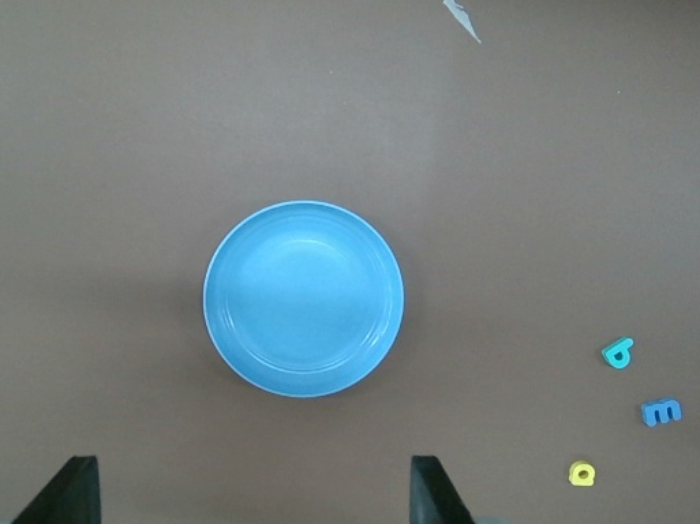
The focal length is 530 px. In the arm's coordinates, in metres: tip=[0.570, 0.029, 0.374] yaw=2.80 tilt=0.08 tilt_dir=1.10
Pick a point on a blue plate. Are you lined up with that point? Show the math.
Blue plate: pixel (304, 283)
Where the gripper would land: (282, 269)
Error right in the image ≈ 0.021 m
Error up in the image ≈ -0.015 m
Image right, in the arm's axes = (cos(yaw), sin(yaw)) = (cos(2.80), sin(2.80)) = (-0.942, 0.335)
Image up, in the arm's axes = (-sin(yaw), cos(yaw)) = (-0.335, -0.942)
Move = error right × image right + error up × image up = 0.021 × (-0.942, 0.335) + (-0.015) × (-0.335, -0.942) = (-0.015, 0.021) m
Target = tip + move = (0.570, 0.029) + (-0.015, 0.021) = (0.555, 0.050) m
Length of the move = √((-0.015)² + 0.021²) = 0.026 m
Lined up (within 0.02 m)? 0.026 ≥ 0.02, so no
